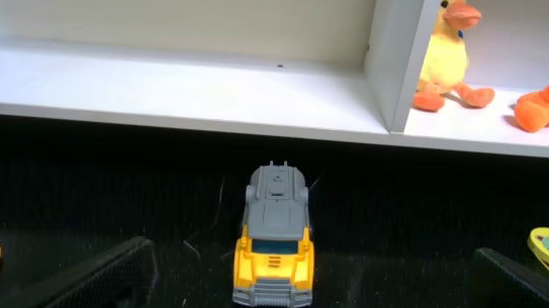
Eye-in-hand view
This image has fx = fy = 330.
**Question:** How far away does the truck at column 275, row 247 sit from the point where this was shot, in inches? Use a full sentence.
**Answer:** In camera coordinates, the truck at column 275, row 247 has a depth of 8.4 in.

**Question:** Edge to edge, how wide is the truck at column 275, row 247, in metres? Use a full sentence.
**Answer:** The truck at column 275, row 247 is roughly 0.047 m across.

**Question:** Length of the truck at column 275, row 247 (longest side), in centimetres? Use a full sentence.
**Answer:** The actual length of the truck at column 275, row 247 is close to 10.6 cm.

